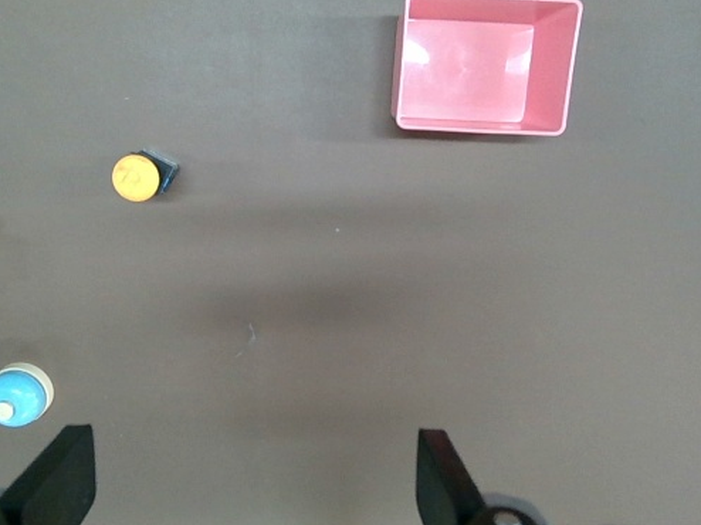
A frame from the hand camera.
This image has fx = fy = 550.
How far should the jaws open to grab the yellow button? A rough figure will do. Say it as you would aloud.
Four centimetres
